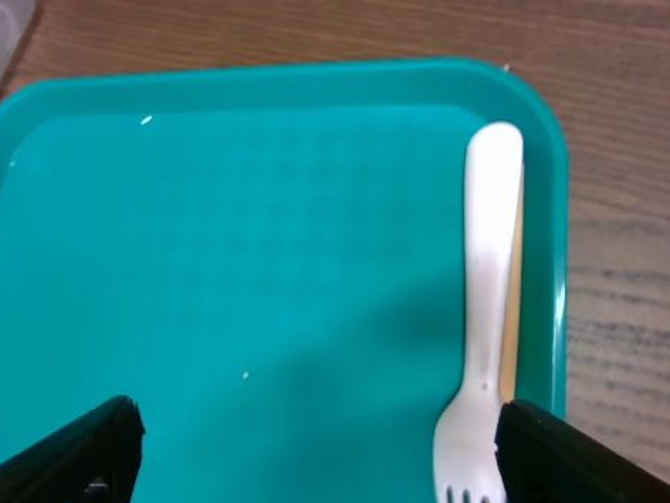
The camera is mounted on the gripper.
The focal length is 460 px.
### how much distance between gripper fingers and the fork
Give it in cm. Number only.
8.4

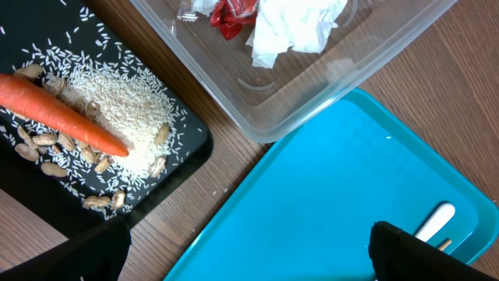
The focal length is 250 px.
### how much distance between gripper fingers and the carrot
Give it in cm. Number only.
25.1

